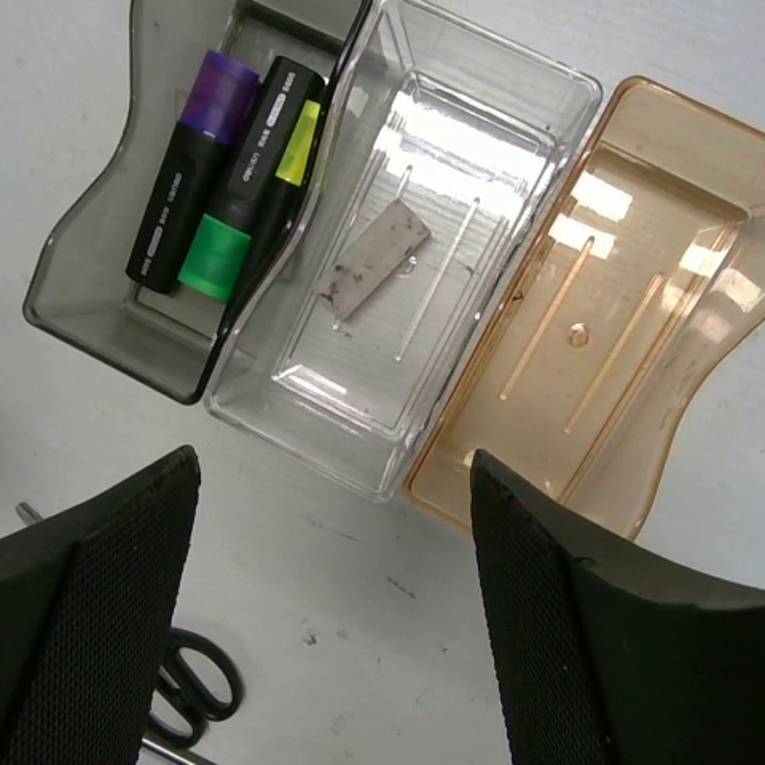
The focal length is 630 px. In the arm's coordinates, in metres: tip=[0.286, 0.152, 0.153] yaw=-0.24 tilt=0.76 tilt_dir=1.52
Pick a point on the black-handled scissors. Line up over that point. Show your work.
Black-handled scissors: pixel (196, 705)
Going straight down, the gripper lands at: (400, 386)
Error right in the image: about -0.105 m
Error up in the image: about -0.173 m
Image right, in the arm's axes = (cos(yaw), sin(yaw)) = (cos(-0.24), sin(-0.24)) = (0.971, -0.238)
Image up, in the arm's axes = (-sin(yaw), cos(yaw)) = (0.238, 0.971)
Move = error right * image right + error up * image up = -0.105 * (0.971, -0.238) + (-0.173) * (0.238, 0.971) = (-0.143, -0.143) m
Target = tip + move = (0.286, 0.152) + (-0.143, -0.143) = (0.143, 0.009) m
Length of the move = sqrt((-0.143)^2 + (-0.143)^2) = 0.202 m
Lined up already (within 0.02 m)? 0.202 >= 0.02, so no
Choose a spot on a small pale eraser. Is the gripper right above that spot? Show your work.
Small pale eraser: pixel (392, 238)
Going straight down, the gripper lands at: (400, 386)
Error right in the image: about -0.003 m
Error up in the image: about 0.065 m
Image right, in the arm's axes = (cos(yaw), sin(yaw)) = (cos(-0.24), sin(-0.24)) = (0.971, -0.238)
Image up, in the arm's axes = (-sin(yaw), cos(yaw)) = (0.238, 0.971)
Move = error right * image right + error up * image up = -0.003 * (0.971, -0.238) + 0.065 * (0.238, 0.971) = (0.013, 0.064) m
Target = tip + move = (0.286, 0.152) + (0.013, 0.064) = (0.299, 0.216) m
Length of the move = sqrt(0.013^2 + 0.064^2) = 0.065 m
Lined up (within 0.02 m)? 0.065 >= 0.02, so no
